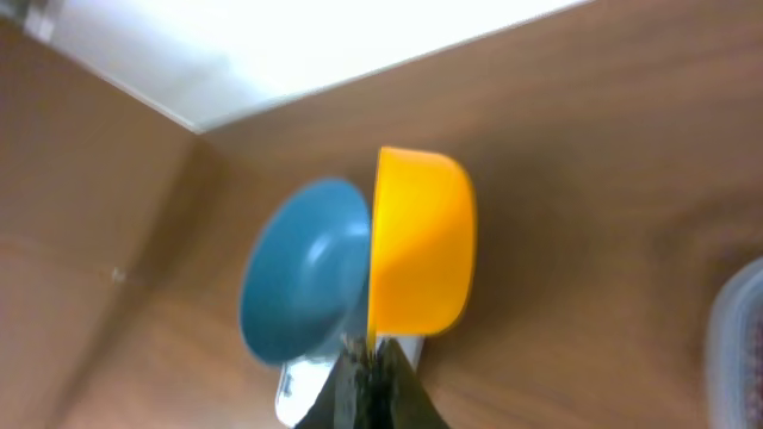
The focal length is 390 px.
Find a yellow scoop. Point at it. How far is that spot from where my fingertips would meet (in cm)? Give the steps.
Where the fingertips would meet: pixel (377, 355), depth ≈ 9.5 cm
Yellow scoop: pixel (422, 236), depth ≈ 9.5 cm
Forward = object depth - fingertip depth = 9.5 - 9.5 = 0.0 cm
Right of the fingertips ≈ 1.1 cm
Down from the fingertips ≈ -2.9 cm
Total distance = √(forward² + right² + down²) = √(0.0² + 1.1² + (-2.9)²) = 3.1 cm
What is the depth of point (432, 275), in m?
0.094
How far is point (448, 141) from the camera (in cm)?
43.1
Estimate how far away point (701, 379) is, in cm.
22.0
